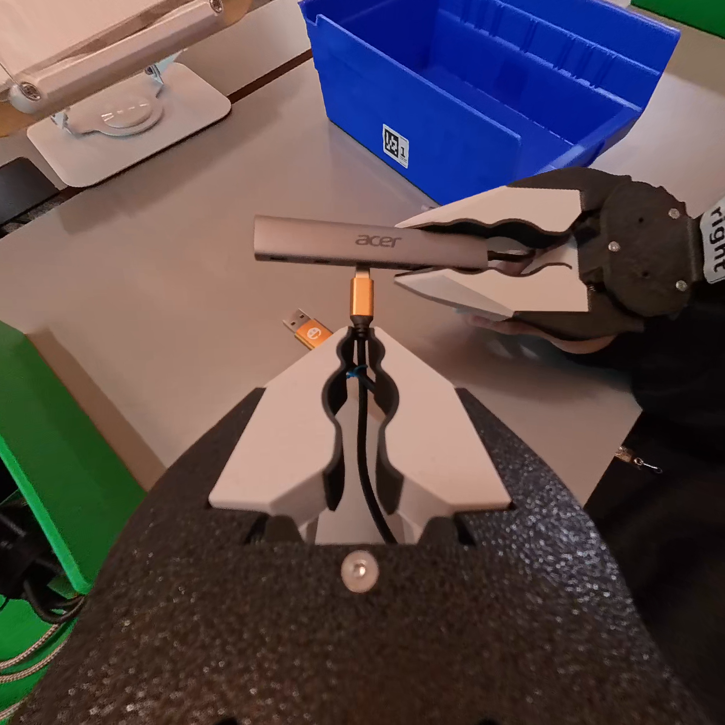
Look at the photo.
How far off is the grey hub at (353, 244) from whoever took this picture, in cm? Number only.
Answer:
15.1
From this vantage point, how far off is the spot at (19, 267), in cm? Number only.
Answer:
31.2
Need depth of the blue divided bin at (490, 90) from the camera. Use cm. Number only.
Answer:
39.4
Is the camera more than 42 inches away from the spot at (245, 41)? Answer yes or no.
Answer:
No.
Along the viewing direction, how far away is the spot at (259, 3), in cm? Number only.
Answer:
206.3
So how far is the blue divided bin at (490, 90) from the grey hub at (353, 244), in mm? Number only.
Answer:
418
